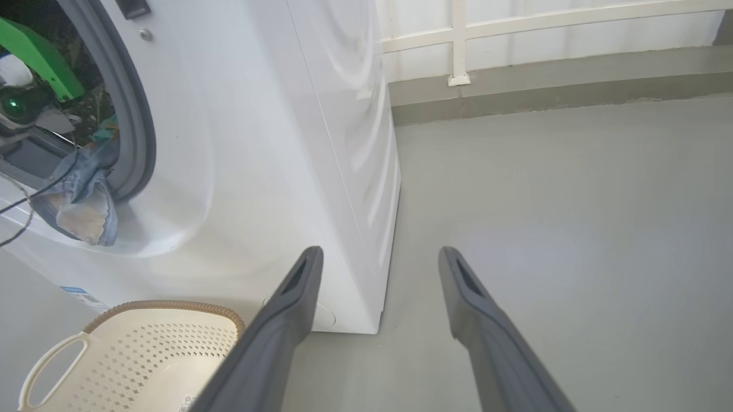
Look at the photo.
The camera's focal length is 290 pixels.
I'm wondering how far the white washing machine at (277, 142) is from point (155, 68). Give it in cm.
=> 10.5 centimetres.
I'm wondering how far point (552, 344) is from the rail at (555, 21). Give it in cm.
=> 81.4 centimetres.
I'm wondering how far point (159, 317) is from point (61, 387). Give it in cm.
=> 13.4 centimetres.
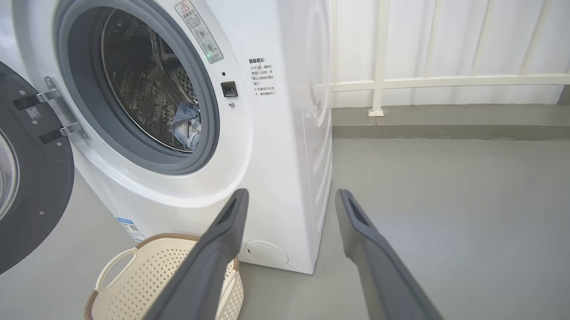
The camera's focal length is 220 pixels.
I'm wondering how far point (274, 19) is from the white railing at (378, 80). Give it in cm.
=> 82.2 centimetres.
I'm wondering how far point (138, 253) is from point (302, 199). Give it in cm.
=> 41.3 centimetres.
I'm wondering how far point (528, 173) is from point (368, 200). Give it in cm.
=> 51.5 centimetres.
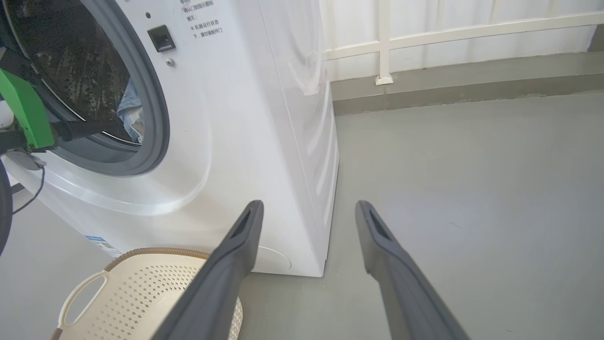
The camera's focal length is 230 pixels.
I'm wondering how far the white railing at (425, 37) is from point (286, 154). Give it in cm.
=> 82.0 centimetres.
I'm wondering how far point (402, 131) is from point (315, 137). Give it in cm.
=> 47.9 centimetres.
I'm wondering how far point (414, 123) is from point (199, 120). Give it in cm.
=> 72.5 centimetres.
